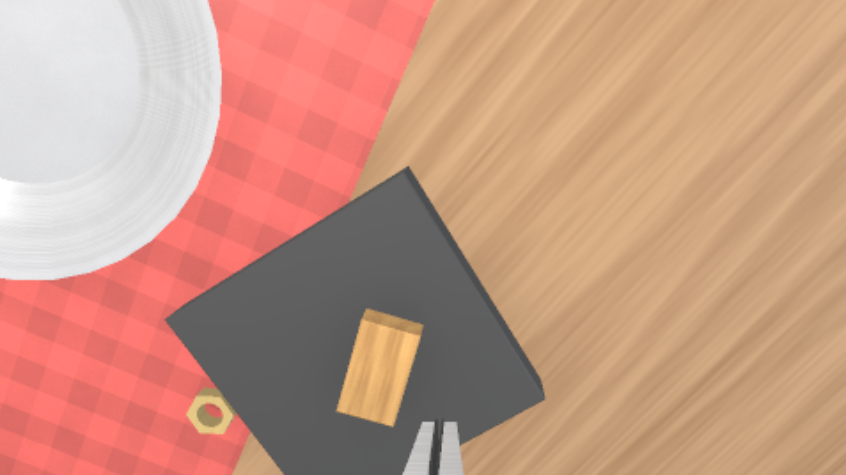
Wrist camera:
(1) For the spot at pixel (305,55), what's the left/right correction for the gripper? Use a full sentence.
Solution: Seen from the wrist camera, the spot at pixel (305,55) is offset from the fingertips by 6.3 cm to the left.
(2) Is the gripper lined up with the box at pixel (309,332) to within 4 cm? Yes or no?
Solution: no
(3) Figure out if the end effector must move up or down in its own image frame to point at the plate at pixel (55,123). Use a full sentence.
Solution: To aim directly at the plate at pixel (55,123), the end effector must shift, in its own camera frame, up.
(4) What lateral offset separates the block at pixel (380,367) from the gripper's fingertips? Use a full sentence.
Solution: The arm's lateral step to align the jaws with the block at pixel (380,367) is 3.2 cm to the left.
